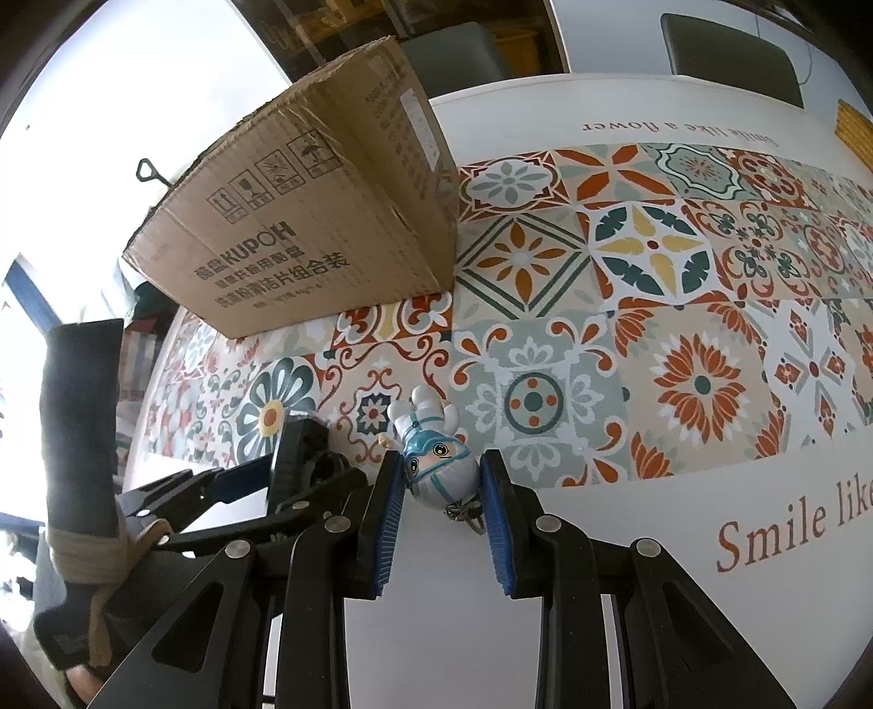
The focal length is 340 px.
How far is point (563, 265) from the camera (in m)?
0.193
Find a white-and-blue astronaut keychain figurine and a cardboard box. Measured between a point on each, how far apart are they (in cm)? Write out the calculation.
White-and-blue astronaut keychain figurine: pixel (441, 468), depth ≈ 10.8 cm
Cardboard box: pixel (322, 205), depth ≈ 14.6 cm
Difference across the image ≈ 13.1 cm
Depth difference = 14.6 - 10.8 = 3.8 cm
Straight-line distance = √(difference across the image² + depth difference²) = √(13.1² + 3.8²) = 13.6 cm
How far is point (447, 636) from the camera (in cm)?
12.6
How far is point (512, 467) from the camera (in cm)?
15.4
